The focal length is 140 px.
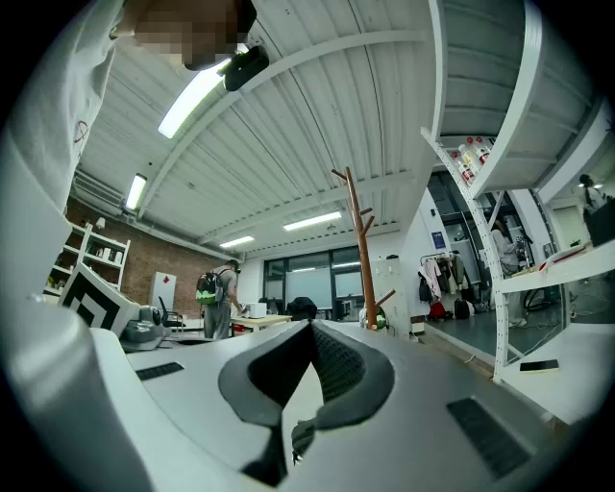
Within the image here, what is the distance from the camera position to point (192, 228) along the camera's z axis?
11.201 ft

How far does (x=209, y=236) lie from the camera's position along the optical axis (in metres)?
3.698

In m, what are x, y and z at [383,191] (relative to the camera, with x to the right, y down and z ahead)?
(1.430, -1.098, 2.545)

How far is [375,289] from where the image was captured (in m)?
2.972

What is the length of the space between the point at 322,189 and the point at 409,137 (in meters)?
1.604

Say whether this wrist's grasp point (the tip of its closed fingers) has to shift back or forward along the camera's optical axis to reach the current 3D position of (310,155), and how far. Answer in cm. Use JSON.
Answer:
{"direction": "forward", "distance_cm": 172.9}

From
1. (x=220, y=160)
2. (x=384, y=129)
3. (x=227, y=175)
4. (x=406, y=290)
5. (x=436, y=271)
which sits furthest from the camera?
(x=406, y=290)

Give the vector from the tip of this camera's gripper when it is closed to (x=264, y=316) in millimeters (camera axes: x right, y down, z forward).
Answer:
(-797, 1157, 2251)

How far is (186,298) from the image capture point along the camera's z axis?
11.120 ft

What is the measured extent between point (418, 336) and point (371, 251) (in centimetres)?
233.0

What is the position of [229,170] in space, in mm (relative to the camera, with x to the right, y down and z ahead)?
(-1278, -1221, 1952)

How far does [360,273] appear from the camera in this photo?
157.17 inches

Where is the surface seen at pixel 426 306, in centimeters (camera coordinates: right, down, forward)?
(267.1, 134.0, 269.5)

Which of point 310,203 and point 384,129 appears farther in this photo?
point 310,203

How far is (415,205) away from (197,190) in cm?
423.1

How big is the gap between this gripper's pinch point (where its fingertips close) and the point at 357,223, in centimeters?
55.0

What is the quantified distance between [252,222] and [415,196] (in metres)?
3.330

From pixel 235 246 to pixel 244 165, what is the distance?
352.3 centimetres

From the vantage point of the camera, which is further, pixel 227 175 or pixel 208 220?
pixel 208 220

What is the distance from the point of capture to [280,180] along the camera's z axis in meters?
2.255

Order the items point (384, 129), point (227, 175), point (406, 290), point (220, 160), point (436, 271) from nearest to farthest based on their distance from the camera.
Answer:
1. point (384, 129)
2. point (220, 160)
3. point (227, 175)
4. point (436, 271)
5. point (406, 290)

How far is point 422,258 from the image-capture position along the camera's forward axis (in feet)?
9.841

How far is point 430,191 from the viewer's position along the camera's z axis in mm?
3673

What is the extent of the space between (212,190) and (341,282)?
12.749ft

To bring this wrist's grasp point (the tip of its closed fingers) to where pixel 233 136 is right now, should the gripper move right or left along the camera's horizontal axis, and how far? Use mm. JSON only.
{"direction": "left", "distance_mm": 968}

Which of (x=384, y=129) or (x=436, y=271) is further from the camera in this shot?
(x=436, y=271)

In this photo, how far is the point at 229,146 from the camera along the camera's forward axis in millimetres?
1575
